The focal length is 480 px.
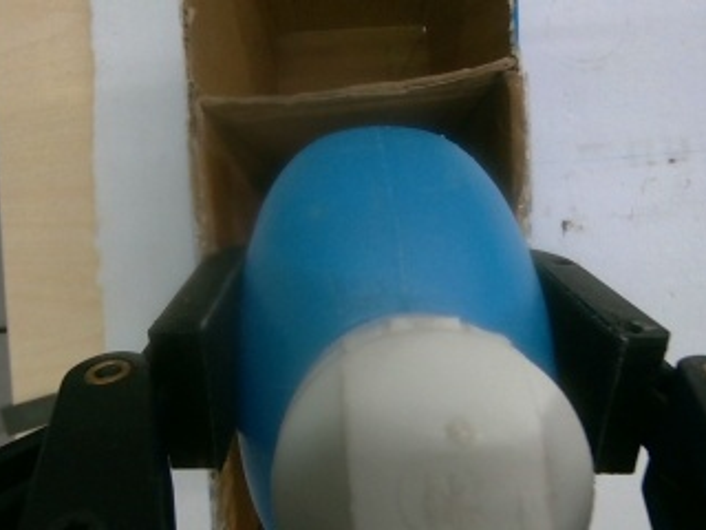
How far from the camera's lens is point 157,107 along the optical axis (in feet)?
1.002

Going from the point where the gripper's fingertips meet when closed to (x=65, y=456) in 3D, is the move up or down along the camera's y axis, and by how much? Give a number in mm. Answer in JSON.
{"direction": "down", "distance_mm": 16}

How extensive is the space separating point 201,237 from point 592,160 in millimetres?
256

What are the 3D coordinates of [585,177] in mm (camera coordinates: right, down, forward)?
(144, -54, 300)

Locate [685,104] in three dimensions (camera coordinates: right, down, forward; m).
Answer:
(0.203, -0.098, 0.298)

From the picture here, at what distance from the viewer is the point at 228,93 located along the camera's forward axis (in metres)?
0.178

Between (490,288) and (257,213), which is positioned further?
(257,213)

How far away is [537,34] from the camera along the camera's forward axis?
300 millimetres

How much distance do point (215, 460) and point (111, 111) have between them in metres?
0.297

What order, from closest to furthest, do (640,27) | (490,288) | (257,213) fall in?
(490,288) → (257,213) → (640,27)

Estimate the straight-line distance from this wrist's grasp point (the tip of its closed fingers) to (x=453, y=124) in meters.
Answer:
0.088

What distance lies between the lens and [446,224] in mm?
83

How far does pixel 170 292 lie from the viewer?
30.3 cm

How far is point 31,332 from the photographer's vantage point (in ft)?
1.034

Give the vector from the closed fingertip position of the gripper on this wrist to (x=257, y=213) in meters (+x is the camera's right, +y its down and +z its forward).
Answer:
(-0.048, -0.029, 0.091)

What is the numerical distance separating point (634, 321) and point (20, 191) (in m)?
0.364

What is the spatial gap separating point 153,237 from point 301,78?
139mm

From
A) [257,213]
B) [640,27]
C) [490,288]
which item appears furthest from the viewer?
[640,27]

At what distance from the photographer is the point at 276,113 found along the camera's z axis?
0.150m

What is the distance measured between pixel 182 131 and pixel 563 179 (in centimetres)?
24.4

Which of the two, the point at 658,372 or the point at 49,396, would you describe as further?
the point at 49,396

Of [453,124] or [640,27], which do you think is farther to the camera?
[640,27]

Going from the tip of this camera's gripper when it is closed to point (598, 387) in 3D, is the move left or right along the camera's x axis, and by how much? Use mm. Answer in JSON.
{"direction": "right", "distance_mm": 33}

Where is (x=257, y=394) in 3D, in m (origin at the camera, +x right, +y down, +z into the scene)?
(-0.016, 0.022, 0.080)

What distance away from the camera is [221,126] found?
0.510ft

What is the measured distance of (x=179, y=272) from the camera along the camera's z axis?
303 millimetres

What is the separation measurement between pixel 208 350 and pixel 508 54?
12.1 centimetres
